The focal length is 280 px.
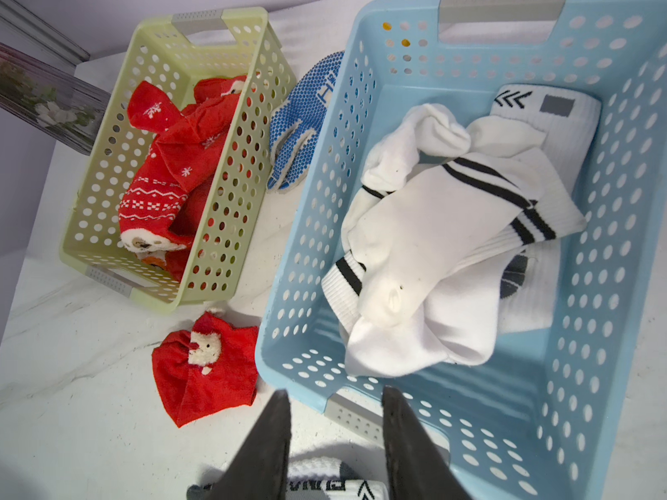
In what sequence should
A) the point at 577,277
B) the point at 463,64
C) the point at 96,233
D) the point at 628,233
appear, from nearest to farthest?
the point at 628,233
the point at 577,277
the point at 463,64
the point at 96,233

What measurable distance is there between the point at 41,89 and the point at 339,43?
0.400m

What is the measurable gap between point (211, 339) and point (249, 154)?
191 mm

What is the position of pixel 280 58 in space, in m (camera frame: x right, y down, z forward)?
(-0.059, -0.197, 0.305)

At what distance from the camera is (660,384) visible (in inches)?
7.80

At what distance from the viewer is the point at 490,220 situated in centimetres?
18.3

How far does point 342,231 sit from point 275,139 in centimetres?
12.7

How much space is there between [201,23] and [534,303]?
0.412 meters

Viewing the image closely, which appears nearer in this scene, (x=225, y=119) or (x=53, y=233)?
(x=225, y=119)

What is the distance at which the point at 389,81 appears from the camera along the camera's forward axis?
292 millimetres

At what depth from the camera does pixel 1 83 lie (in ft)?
1.119

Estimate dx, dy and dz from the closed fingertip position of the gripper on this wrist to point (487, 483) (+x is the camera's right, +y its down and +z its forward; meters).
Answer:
(0.083, 0.070, 0.059)

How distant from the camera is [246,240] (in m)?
0.325

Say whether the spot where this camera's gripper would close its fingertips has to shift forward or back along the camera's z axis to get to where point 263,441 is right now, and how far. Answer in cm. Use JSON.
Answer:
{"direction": "back", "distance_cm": 2.5}

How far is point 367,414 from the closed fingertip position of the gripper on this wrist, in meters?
0.109

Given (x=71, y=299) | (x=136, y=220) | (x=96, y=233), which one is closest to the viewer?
(x=136, y=220)

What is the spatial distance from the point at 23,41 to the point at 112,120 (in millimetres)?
384

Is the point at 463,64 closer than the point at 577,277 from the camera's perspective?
No

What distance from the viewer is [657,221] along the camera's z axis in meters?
0.147

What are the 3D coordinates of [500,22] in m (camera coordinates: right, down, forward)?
(0.124, -0.157, 0.205)

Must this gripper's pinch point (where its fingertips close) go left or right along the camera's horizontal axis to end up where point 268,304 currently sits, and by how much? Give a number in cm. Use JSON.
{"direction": "left", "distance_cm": 5.1}

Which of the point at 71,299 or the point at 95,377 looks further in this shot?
the point at 71,299

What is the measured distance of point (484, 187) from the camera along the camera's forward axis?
0.650 ft

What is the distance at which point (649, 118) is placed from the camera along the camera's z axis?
0.547 feet

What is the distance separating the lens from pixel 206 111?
29.1 cm

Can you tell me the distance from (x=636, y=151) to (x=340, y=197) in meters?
0.207

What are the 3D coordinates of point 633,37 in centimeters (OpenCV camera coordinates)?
(19.9, -13.2, 18.3)
